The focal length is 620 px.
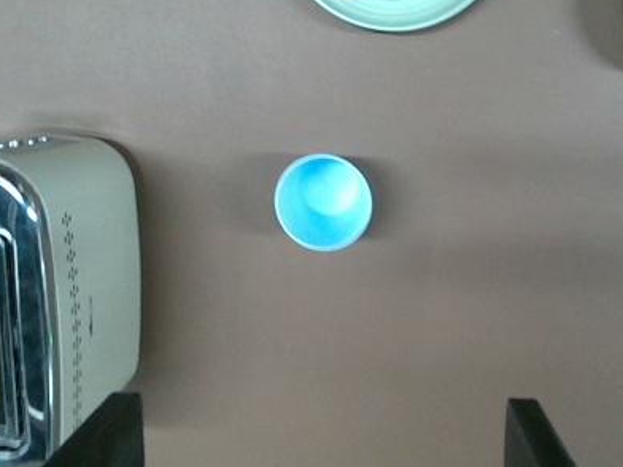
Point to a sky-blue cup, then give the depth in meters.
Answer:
[323, 200], 0.568 meters

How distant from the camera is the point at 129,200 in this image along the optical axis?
0.560 m

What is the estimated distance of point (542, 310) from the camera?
0.578 metres

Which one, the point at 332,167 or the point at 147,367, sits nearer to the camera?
the point at 332,167

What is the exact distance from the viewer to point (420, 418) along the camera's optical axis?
617 mm

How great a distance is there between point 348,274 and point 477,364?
6.10 inches

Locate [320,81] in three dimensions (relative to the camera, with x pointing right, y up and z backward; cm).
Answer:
(0.9, 13.7, -55.1)

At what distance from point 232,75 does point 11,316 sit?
26.6 centimetres

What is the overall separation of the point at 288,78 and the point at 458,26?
0.520ft

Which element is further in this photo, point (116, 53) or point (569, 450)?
point (569, 450)

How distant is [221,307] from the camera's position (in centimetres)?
61.2

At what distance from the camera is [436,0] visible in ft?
1.688

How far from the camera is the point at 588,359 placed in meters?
0.584

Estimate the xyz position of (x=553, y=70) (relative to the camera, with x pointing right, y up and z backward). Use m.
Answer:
(0.216, 0.145, -0.526)

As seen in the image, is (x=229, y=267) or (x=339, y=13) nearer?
(x=339, y=13)

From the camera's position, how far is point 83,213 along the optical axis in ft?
1.565

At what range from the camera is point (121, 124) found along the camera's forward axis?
0.579m

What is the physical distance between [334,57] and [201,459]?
1.391 ft
